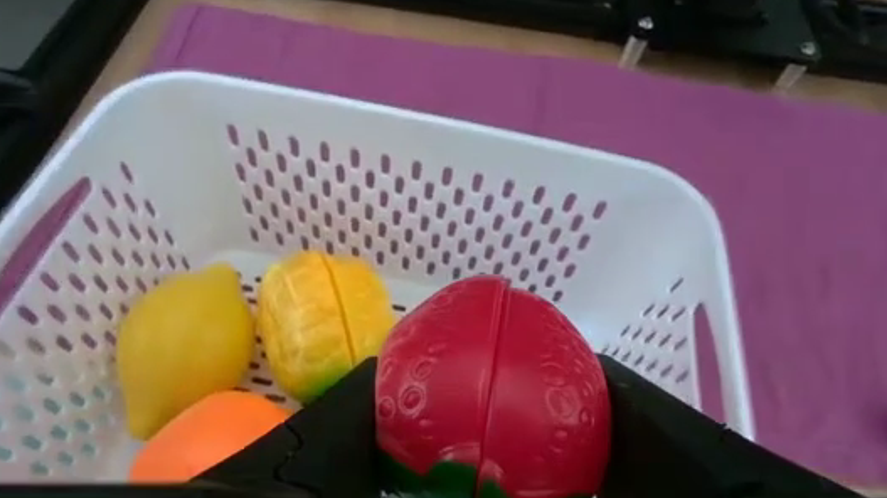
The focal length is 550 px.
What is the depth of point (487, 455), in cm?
7.3
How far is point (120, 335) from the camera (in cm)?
17.4
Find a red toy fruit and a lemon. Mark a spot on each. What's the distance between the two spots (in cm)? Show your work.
Red toy fruit: at (493, 414), depth ≈ 7.3 cm
Lemon: at (187, 337), depth ≈ 16.9 cm
Difference across the image ≈ 8.5 cm
Depth difference = 16.9 - 7.3 = 9.6 cm
Total distance = √(difference across the image² + depth difference²) = √(8.5² + 9.6²) = 12.8 cm
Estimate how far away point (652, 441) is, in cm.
7.4
